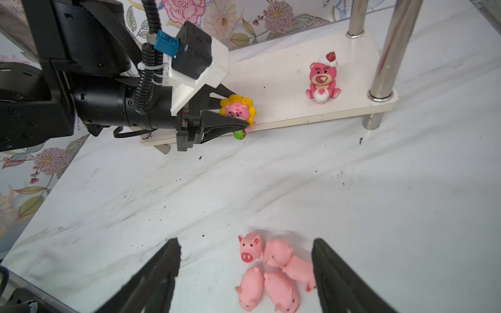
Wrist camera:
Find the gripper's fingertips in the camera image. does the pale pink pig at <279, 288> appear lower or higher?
lower

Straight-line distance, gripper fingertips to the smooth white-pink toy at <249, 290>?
around 186 mm

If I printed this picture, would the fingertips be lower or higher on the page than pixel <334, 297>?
higher

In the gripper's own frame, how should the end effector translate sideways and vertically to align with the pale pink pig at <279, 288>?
46 mm to the right, 160 mm down

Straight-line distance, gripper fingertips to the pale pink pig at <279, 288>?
around 177 mm

